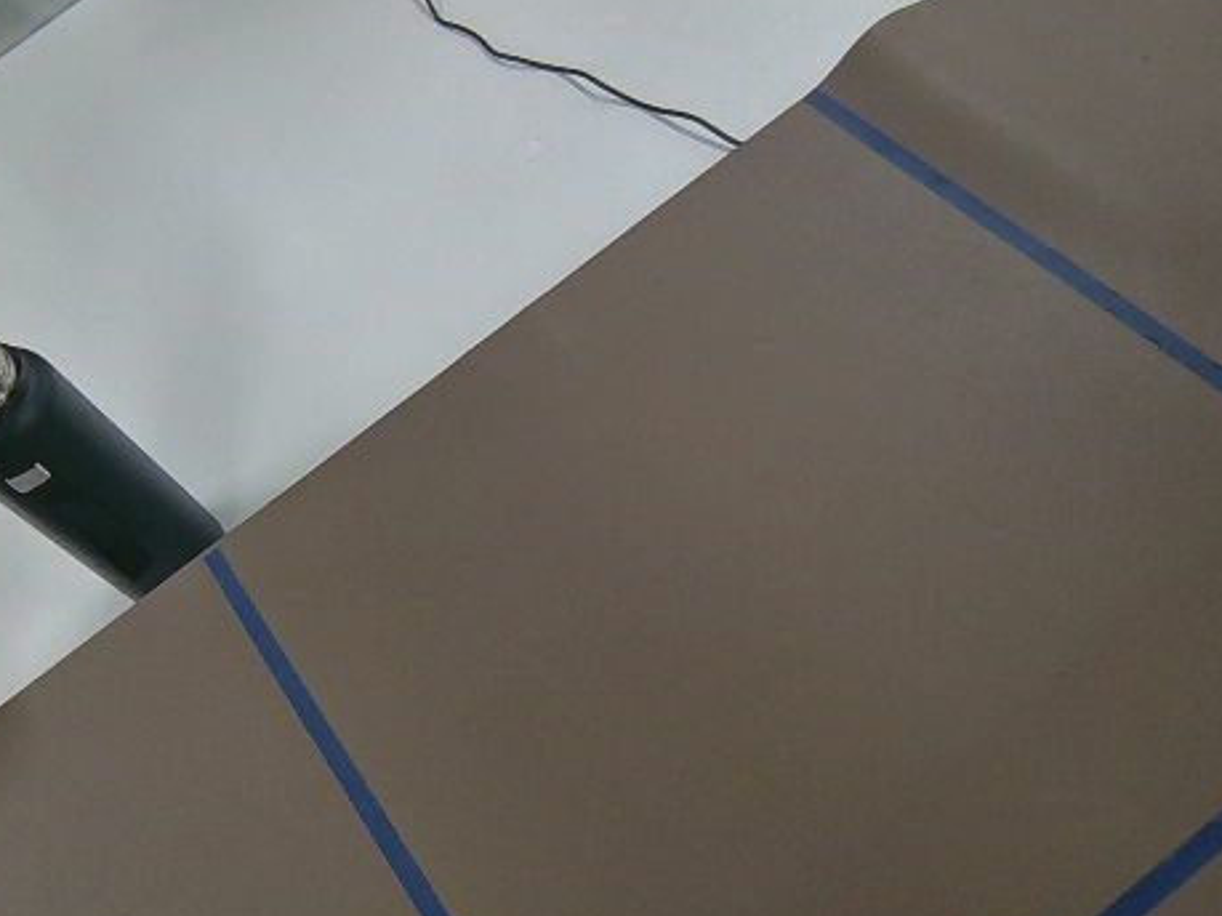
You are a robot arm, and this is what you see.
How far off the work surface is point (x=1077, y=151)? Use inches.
approximately 0.0 inches
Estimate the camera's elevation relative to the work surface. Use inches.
approximately 19.3 inches
